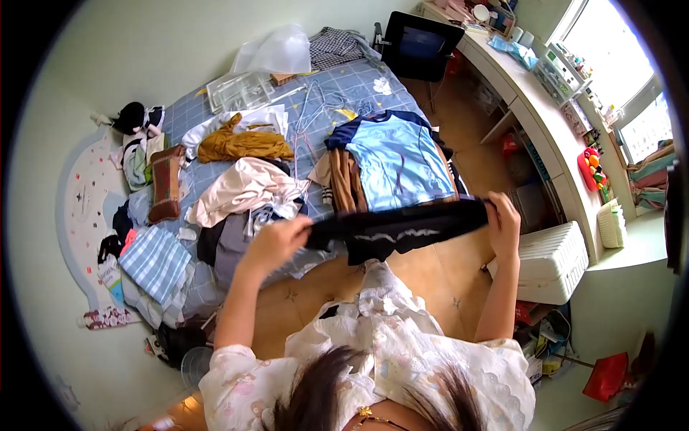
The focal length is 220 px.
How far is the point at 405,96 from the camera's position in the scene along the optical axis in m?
1.14

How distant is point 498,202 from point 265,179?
93.9 cm

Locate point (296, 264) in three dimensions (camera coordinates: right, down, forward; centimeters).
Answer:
(-21.8, 21.4, 97.8)

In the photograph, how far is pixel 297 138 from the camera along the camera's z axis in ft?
3.61

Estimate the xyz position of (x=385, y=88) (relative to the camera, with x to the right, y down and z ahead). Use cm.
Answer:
(24.2, -76.8, 114.2)

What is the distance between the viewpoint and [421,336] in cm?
27.3

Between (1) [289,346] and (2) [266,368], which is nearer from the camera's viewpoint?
(2) [266,368]

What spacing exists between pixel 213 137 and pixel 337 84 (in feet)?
2.60

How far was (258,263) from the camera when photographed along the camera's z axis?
1.096ft

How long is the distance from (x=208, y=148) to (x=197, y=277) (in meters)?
0.73

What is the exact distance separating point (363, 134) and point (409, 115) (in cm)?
28.7

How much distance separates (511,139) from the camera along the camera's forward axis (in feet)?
4.64

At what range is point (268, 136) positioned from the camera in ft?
3.46

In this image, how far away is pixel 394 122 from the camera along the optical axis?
1029 mm

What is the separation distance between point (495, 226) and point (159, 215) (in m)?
1.50

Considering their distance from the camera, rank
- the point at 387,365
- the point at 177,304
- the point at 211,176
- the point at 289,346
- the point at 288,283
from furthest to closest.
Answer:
the point at 288,283, the point at 211,176, the point at 177,304, the point at 289,346, the point at 387,365

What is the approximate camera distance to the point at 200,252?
95.6cm

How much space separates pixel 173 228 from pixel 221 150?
0.56 m

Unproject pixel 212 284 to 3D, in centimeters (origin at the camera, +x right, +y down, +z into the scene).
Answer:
(-66.9, 34.0, 93.7)

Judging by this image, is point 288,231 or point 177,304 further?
point 177,304

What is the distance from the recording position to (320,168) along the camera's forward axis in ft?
3.39

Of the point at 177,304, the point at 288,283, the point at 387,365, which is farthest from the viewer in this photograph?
the point at 288,283

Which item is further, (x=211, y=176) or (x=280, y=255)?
(x=211, y=176)
